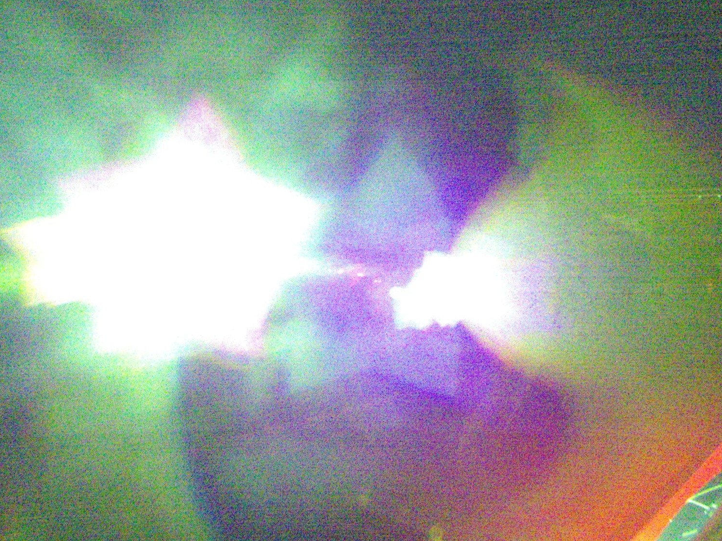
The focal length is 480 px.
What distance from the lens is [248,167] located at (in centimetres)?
5360

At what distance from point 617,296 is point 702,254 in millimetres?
20026

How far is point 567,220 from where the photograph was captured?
41.9 metres

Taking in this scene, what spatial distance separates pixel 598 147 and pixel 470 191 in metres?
11.9

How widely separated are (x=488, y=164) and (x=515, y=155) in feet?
10.3

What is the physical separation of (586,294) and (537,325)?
12.4 m

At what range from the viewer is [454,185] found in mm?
40673

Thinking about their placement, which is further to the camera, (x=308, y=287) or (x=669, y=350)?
(x=308, y=287)

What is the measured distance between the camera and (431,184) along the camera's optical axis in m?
44.8

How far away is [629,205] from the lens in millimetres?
45794

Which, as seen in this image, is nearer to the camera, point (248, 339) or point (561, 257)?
point (248, 339)

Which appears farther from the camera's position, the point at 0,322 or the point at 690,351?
the point at 690,351

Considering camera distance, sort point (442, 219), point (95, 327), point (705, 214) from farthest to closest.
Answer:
point (705, 214), point (442, 219), point (95, 327)

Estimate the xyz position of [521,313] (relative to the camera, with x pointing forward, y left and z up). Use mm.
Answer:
(15229, -4871, -1254)

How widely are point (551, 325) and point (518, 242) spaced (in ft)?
85.9

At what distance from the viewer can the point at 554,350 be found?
879cm

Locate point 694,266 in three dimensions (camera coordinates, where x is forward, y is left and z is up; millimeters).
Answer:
(39213, -25311, 326)

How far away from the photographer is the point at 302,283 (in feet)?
43.4

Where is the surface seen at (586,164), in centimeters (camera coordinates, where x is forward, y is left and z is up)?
(4395, -1956, 900)

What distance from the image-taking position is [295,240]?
4901 cm

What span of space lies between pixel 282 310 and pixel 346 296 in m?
2.72

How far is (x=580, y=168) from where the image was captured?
138 ft

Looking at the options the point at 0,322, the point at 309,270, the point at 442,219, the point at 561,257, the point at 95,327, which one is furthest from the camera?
the point at 442,219
